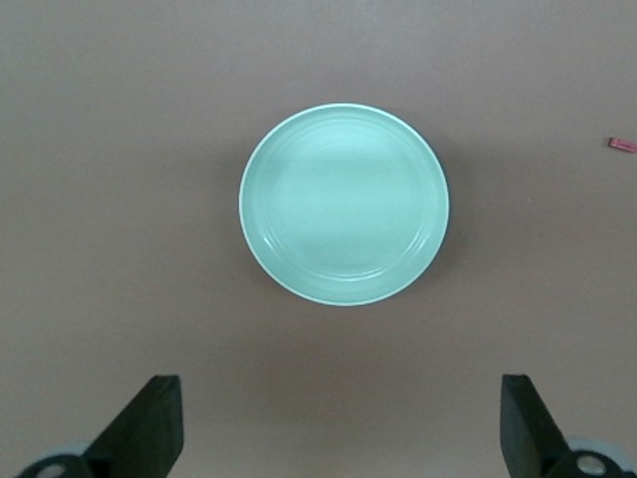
**How close are the fingertips to the green plate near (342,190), distance-wise (centimetres)? Roughly is fine. Leave out the unit.**
36

